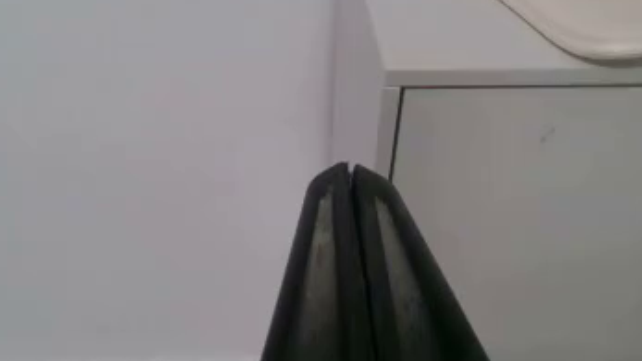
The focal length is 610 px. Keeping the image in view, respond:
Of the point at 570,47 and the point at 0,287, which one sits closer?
the point at 570,47

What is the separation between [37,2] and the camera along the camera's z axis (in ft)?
1.64

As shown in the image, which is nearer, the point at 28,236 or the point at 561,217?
the point at 561,217

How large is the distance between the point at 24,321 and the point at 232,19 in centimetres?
47.8

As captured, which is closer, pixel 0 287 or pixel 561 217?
pixel 561 217

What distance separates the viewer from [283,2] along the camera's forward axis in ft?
1.68

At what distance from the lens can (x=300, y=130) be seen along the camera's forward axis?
58.6 cm

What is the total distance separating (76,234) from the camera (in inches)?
25.55

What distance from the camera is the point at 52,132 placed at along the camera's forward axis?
22.49 inches

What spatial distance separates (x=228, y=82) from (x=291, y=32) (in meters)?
0.07

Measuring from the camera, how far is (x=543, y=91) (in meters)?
0.29

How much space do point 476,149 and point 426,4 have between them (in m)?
0.08

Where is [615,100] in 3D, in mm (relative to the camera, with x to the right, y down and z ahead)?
(144, -39, 301)

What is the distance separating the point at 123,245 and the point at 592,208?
1.624 ft

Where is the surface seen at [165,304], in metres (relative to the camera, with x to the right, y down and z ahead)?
(-0.192, 0.152, 0.729)

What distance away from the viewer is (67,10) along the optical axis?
506 millimetres

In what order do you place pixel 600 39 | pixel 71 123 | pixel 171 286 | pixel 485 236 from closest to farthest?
pixel 600 39 → pixel 485 236 → pixel 71 123 → pixel 171 286

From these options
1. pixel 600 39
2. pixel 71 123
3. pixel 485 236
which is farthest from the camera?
pixel 71 123

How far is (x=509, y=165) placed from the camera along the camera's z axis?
1.044 feet

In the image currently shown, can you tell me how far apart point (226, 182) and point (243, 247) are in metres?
0.09

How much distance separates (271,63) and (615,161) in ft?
1.02

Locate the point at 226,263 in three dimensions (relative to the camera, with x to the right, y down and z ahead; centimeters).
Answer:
(-11.0, 9.6, 69.2)

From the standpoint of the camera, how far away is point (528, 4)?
0.996 feet
